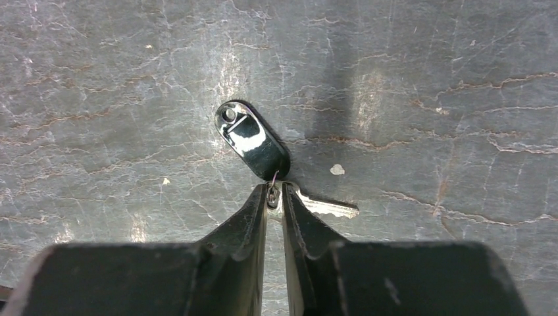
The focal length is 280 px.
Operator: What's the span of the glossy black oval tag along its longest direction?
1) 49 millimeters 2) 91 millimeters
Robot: 1
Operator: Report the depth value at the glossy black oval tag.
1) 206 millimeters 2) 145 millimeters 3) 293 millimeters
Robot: 2
